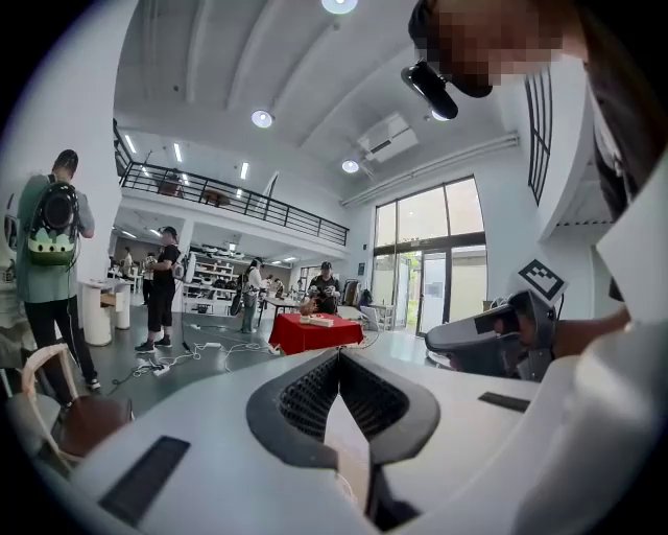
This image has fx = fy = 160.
Along the viewing direction, how far away is the red-draped table at <314, 333> (m)?
1.36 m.

Can you tell me which is farther away, the spot at pixel <377, 316> or the spot at pixel <363, 238>?
The spot at pixel <363, 238>.

Find the depth of the spot at pixel <258, 225>. Report lengths in m.
4.28 m.

If I'm looking through this camera, how far away is the spot at pixel <422, 238> (m)?
4.35 m.

What's the camera's distance to the spot at pixel <317, 126> (m)?
4.10 m.

Would the spot at pixel <319, 144> be farther from the viewpoint than the spot at pixel <366, 132>?
Yes.

